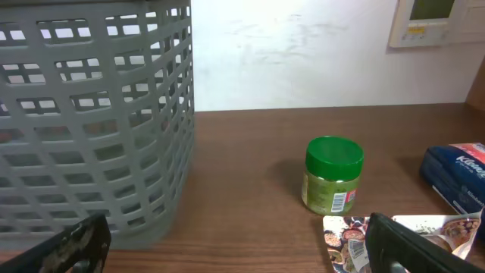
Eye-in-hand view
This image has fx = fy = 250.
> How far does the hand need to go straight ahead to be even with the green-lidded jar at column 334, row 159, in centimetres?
16.9 centimetres.
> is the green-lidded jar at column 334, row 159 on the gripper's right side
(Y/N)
Y.
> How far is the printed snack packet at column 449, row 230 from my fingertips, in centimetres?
23.7 centimetres.
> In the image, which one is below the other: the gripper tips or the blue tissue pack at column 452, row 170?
The gripper tips.
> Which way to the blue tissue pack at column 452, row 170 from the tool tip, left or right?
Right.
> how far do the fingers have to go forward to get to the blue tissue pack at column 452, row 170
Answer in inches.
7.7 inches.
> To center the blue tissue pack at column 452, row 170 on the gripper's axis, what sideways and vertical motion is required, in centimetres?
Right: 26.9 centimetres / down: 9.8 centimetres.
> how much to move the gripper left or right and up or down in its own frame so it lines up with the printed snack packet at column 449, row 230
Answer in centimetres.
Right: 19.1 centimetres / down: 10.1 centimetres.
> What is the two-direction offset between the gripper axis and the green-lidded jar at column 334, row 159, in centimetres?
Right: 10.5 centimetres / down: 6.8 centimetres.
